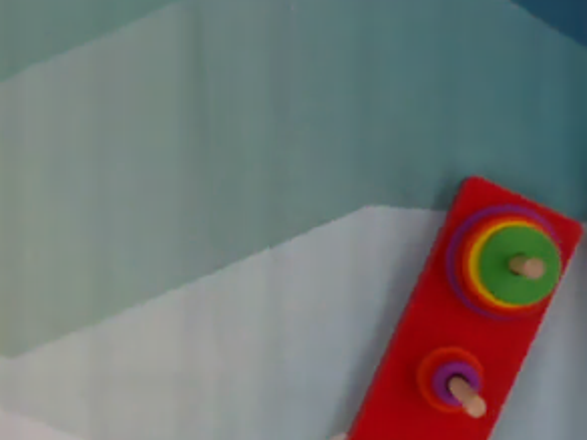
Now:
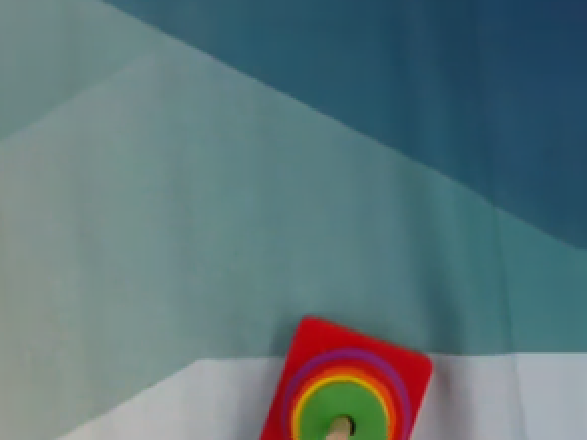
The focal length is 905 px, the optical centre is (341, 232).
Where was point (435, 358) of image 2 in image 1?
[582, 224]
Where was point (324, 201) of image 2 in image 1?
[494, 74]
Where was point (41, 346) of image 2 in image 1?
[223, 180]
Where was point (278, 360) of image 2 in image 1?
[439, 214]
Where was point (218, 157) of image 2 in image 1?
[402, 23]
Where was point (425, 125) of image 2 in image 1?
out of view
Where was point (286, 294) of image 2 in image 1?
[451, 155]
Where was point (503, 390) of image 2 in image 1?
out of view
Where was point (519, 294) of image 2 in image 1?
out of view
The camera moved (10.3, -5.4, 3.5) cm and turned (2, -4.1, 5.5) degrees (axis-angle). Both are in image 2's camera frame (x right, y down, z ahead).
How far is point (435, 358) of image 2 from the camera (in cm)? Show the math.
Same point in image 1: (582, 224)
Lens distortion: small
With the camera's turn undone = (582, 224) rotated by (-2, 4.1, -5.5) degrees = (652, 229)
Shift in x = 652 - 435 = 217 px
Pixels from centre = 652 - 341 = 311 px
Depth = (focal length · move right - pixels from centre · move ahead) / shift = (905 · 10.3 - 311 · 3.5) / 217 = (9321.5 - 1088.5) / 217 = 8233 / 217 = 37.9 cm
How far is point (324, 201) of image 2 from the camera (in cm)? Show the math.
Same point in image 1: (494, 74)
Lens distortion: small
With the camera's turn undone = (494, 74) rotated by (-2, 4.1, -5.5) degrees = (546, 87)
Shift in x = 546 - 324 = 222 px
Pixels from centre = 546 - 341 = 205 px
Depth = (focal length · move right - pixels from centre · move ahead) / shift = (905 · 10.3 - 205 · 3.5) / 222 = (9321.5 - 717.5) / 222 = 8604 / 222 = 38.8 cm
